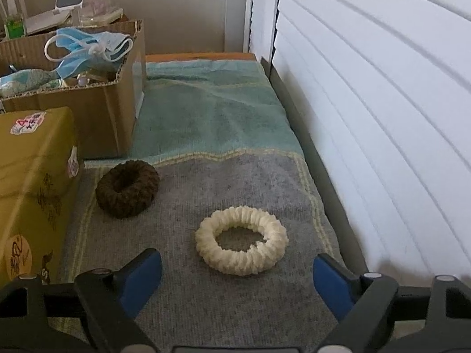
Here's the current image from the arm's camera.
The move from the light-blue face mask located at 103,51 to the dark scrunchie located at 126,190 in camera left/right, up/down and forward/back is 0.031 m right, 0.100 m down and 0.025 m back.
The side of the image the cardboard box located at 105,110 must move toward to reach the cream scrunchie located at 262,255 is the right.
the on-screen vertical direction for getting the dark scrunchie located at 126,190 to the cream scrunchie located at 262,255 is down
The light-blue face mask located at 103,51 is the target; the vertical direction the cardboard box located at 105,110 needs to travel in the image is up.
